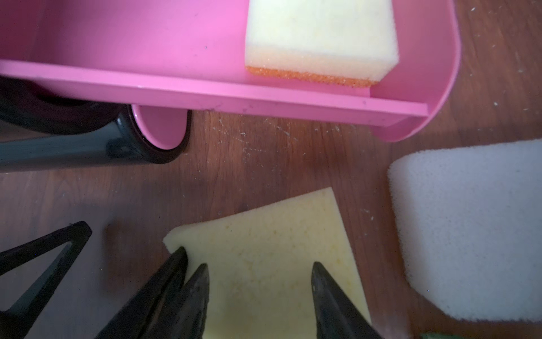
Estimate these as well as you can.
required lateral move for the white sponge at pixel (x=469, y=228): Right.
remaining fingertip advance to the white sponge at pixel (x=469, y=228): 0.6cm.
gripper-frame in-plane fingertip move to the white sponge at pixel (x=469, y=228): Right by 9.7cm, up by 2.4cm.
